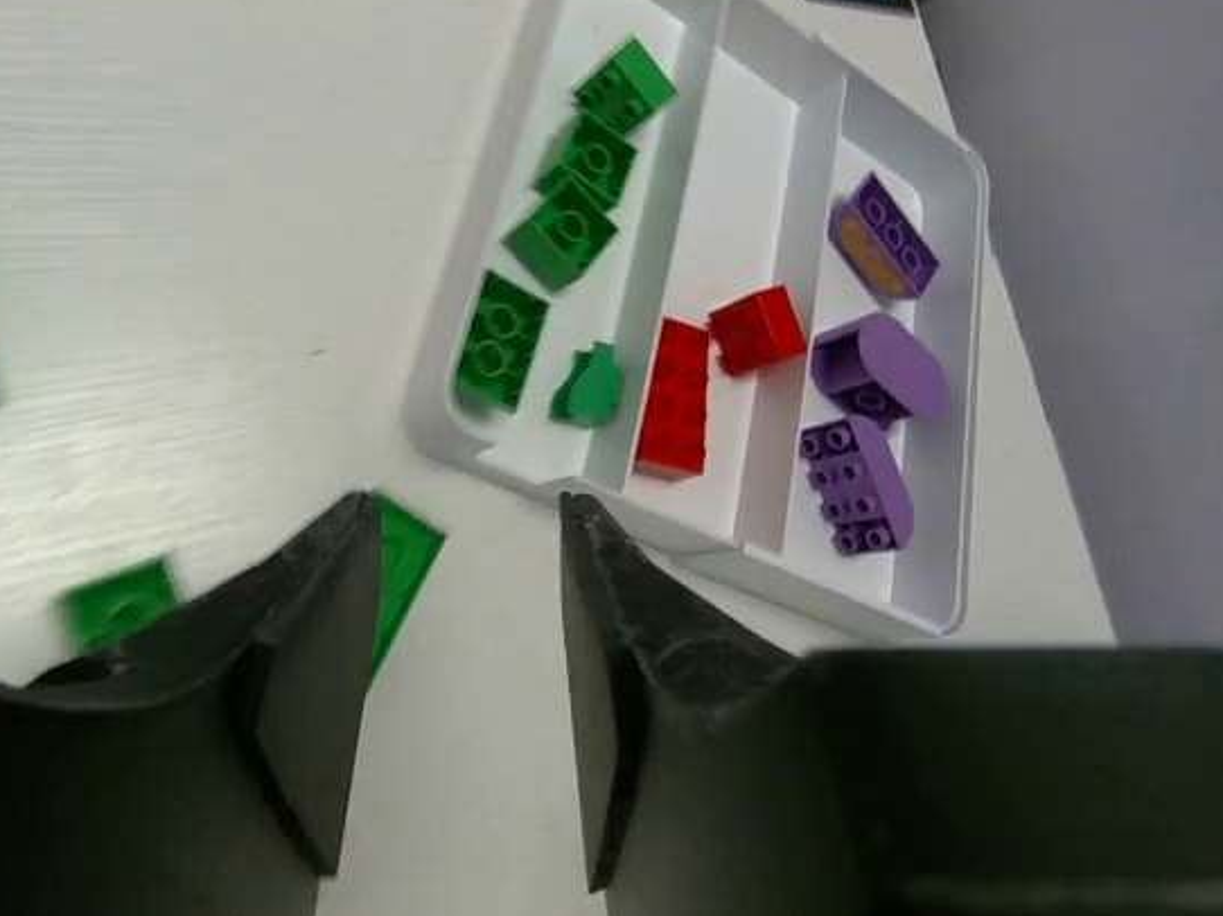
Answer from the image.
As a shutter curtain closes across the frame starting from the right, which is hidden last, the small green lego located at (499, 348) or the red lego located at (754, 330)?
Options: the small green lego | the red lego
the small green lego
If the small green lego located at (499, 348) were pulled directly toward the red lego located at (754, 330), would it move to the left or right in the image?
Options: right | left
right
